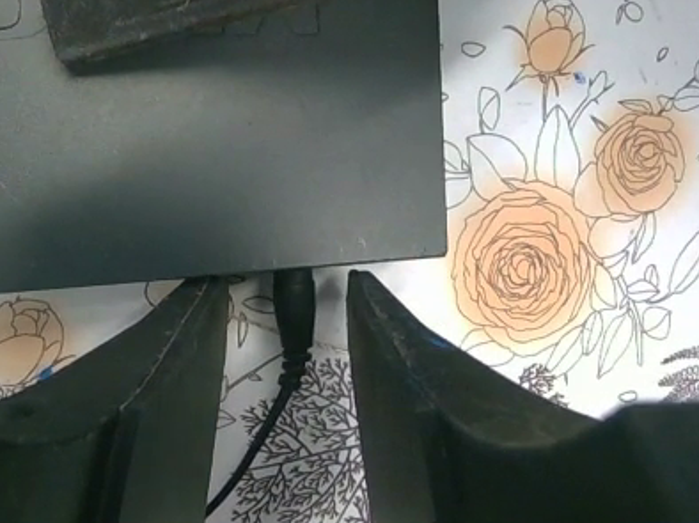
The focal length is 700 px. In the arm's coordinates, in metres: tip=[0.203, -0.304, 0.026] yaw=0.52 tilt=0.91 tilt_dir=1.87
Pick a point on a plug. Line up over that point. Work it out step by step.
Plug: at (297, 318)
Going straight down, the gripper lands at: (284, 285)
Offset right in the image: about 0.001 m
Offset up in the image: about -0.005 m
Image right, in the arm's axes = (cos(yaw), sin(yaw)) = (cos(0.52), sin(0.52)) = (0.868, 0.497)
Image up, in the arm's axes = (-sin(yaw), cos(yaw)) = (-0.497, 0.868)
Move = offset right * image right + offset up * image up = 0.001 * (0.868, 0.497) + (-0.005) * (-0.497, 0.868) = (0.003, -0.004) m
Target = tip + move = (0.203, -0.304) + (0.003, -0.004) = (0.206, -0.308) m
Distance to move = sqrt(0.003^2 + (-0.004)^2) = 0.005 m
Lined up before the move (within 0.02 m)? 0.005 < 0.02, so yes
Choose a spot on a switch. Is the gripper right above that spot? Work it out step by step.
Switch: at (94, 142)
Going straight down, the gripper lands at: (284, 285)
Offset right in the image: about -0.038 m
Offset up in the image: about 0.028 m
Image right, in the arm's axes = (cos(yaw), sin(yaw)) = (cos(0.52), sin(0.52)) = (0.868, 0.497)
Image up, in the arm's axes = (-sin(yaw), cos(yaw)) = (-0.497, 0.868)
Move = offset right * image right + offset up * image up = -0.038 * (0.868, 0.497) + 0.028 * (-0.497, 0.868) = (-0.047, 0.005) m
Target = tip + move = (0.203, -0.304) + (-0.047, 0.005) = (0.156, -0.299) m
Distance to move = sqrt((-0.047)^2 + 0.005^2) = 0.047 m
Lined up (within 0.02 m)? 0.047 >= 0.02, so no
